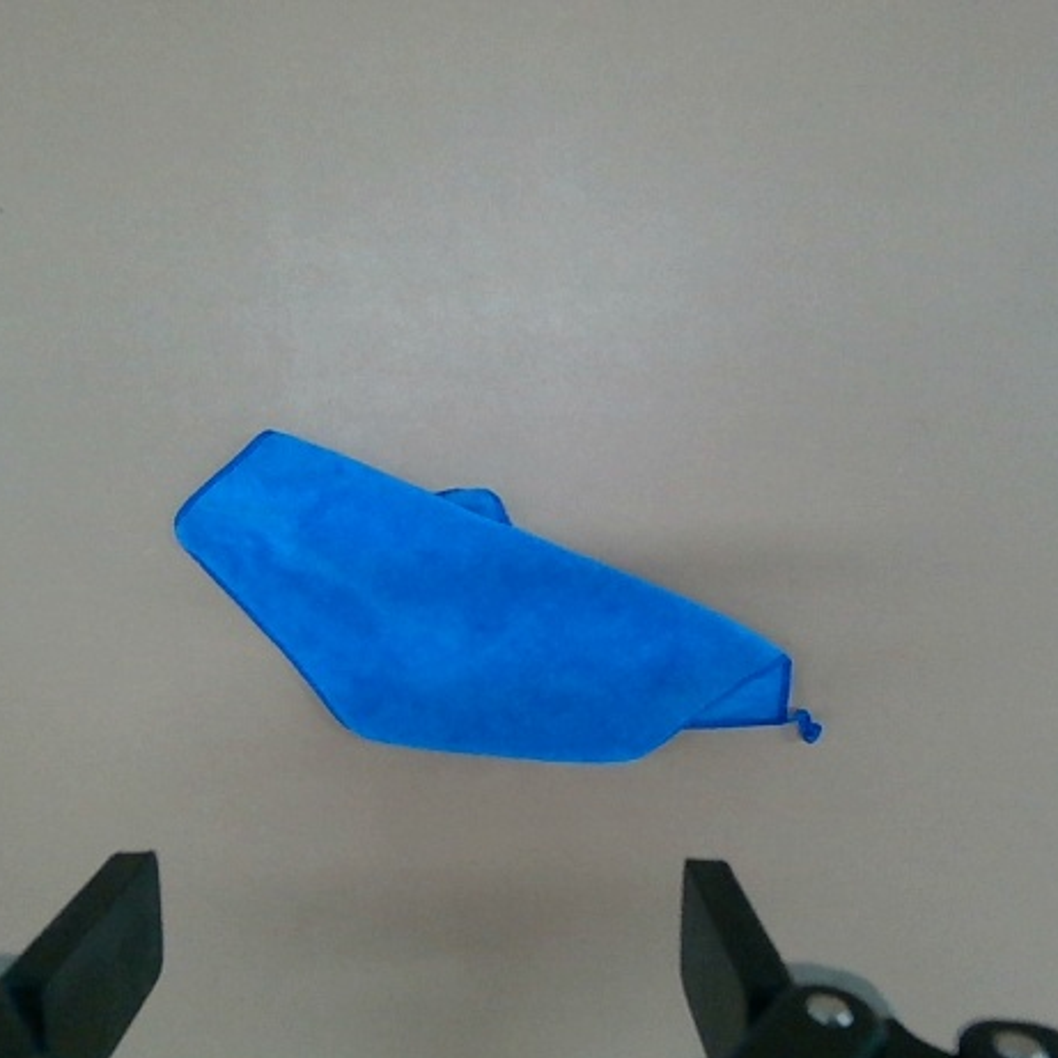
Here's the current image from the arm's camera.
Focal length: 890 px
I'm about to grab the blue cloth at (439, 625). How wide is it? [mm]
Approximately 141 mm.
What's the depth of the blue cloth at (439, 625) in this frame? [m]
About 0.536 m.
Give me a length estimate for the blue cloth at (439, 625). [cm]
It's about 39.2 cm long.
